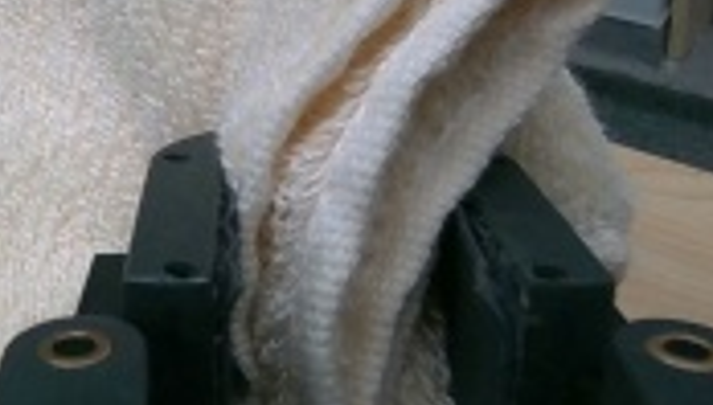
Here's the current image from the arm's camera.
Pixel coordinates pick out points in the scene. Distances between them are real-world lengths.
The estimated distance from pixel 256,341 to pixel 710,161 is 57 inches.
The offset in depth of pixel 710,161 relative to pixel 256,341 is 52 inches.
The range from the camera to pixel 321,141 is 3 inches.
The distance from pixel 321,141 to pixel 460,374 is 1 inch.
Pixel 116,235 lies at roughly 4 inches from the camera.
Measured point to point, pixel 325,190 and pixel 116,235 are 1 inch apart.
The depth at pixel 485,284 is 3 inches.
